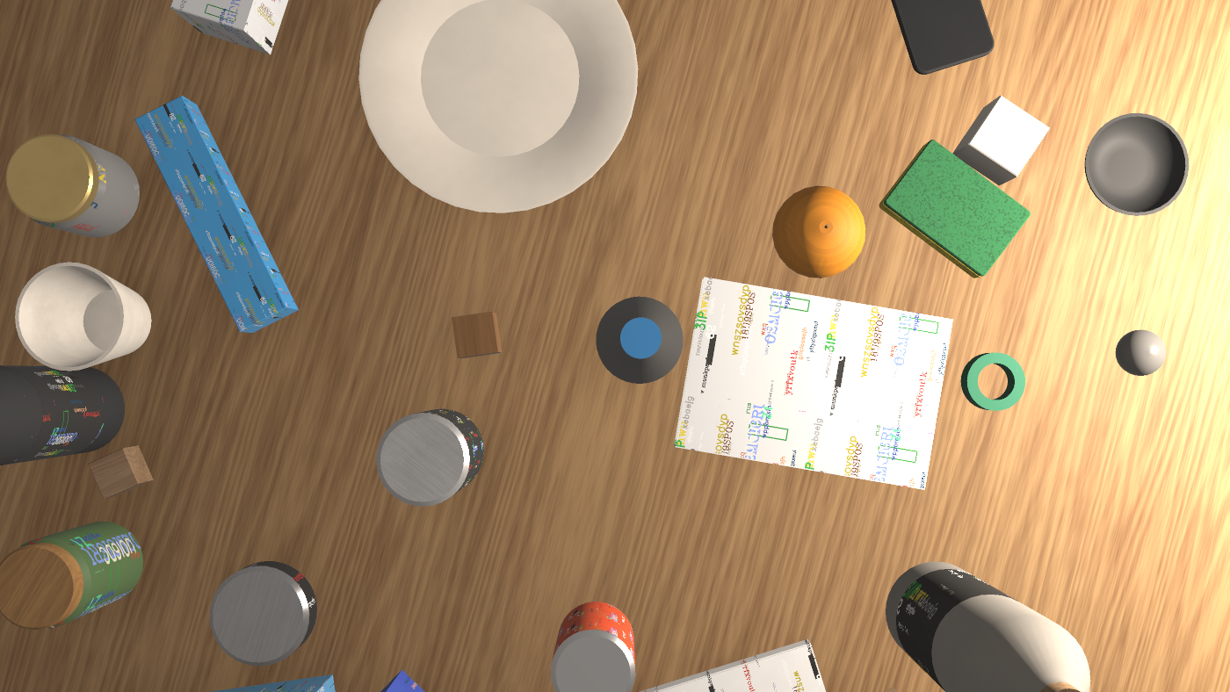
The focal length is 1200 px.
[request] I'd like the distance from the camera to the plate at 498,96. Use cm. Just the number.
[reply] 105.6
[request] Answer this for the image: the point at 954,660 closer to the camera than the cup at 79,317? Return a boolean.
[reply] True
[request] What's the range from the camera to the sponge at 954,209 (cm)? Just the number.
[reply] 103.0
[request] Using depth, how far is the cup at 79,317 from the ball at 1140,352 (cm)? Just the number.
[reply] 91.5
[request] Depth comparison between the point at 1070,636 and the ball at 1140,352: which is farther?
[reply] ball at 1140,352
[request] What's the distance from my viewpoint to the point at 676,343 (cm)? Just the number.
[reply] 91.5
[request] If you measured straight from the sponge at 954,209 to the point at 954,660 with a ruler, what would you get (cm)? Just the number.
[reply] 39.3
